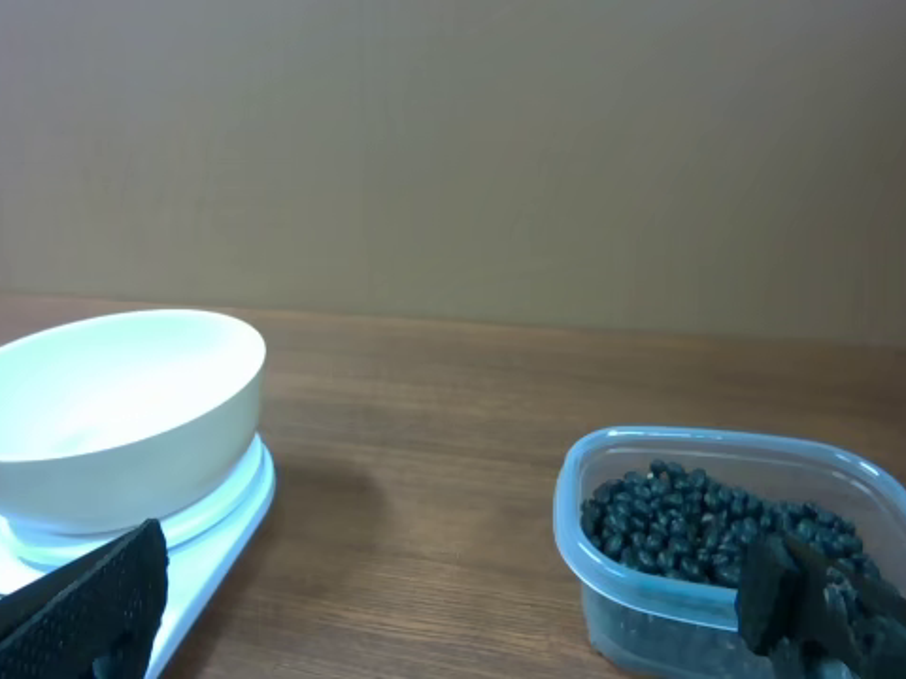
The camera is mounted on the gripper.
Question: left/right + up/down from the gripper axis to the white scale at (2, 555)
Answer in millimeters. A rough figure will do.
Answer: It's 242 millimeters to the left and 164 millimeters down in the gripper's frame.

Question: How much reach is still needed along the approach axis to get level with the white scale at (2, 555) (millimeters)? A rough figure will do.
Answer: 167 millimeters forward.

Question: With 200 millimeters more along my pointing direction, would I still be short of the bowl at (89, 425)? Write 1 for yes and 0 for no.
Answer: 1

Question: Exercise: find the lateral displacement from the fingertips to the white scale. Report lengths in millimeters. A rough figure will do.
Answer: My estimate is 242 millimeters to the left.

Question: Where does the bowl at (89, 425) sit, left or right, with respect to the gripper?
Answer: Left.

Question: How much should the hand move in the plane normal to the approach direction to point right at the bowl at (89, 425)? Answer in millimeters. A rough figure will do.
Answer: The sideways and vertical offset from the gripper's axis to the bowl at (89, 425) is 240 millimeters to the left and 140 millimeters down.

